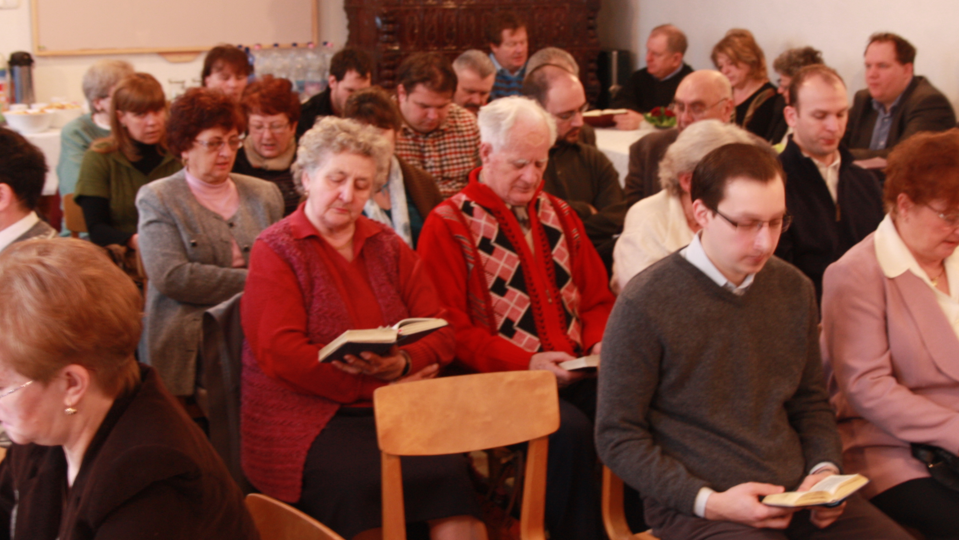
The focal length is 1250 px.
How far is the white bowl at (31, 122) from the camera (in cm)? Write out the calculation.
Edge pixels: (3, 115), (52, 115)
Actual span ≈ 28.3 cm
Span in the image = 52 - 3 = 49 px
Distance = focal length × actual span / span in the image = 1250 × 28.3 / 49 = 721.9 cm
